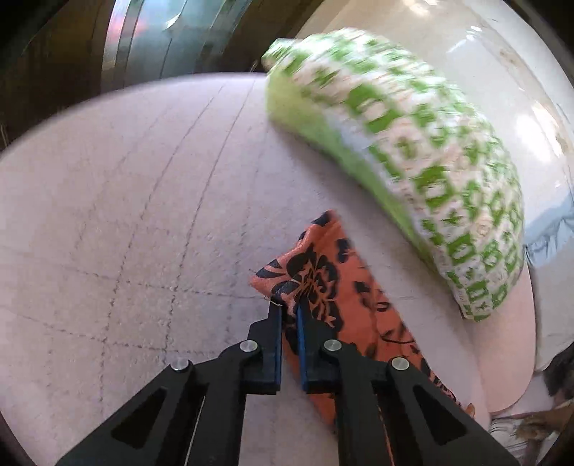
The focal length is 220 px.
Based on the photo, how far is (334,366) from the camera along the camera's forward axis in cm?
7.2

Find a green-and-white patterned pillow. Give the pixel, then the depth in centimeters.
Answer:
(412, 161), 16.4 centimeters

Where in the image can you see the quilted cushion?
(125,214)

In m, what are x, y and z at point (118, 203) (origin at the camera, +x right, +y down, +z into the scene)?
(-0.107, -0.026, 0.110)

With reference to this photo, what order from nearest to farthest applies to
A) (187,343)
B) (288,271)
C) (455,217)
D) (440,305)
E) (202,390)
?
(202,390) < (187,343) < (288,271) < (455,217) < (440,305)

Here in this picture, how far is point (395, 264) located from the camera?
9.17 inches

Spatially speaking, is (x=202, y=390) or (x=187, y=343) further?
(x=187, y=343)

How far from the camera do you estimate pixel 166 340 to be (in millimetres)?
99

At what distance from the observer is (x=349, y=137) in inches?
6.96

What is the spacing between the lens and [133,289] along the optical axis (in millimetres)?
99

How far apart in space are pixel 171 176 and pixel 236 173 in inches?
2.05

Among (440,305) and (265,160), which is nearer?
(265,160)

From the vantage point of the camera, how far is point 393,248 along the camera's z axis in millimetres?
242

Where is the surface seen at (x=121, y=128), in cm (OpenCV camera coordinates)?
(-13.8, -9.7, 12.7)

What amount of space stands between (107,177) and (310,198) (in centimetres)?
17.1

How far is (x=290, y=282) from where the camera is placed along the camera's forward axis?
122 mm

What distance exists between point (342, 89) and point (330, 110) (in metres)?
0.02

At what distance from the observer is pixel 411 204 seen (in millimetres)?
193

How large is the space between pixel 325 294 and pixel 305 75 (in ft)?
0.60
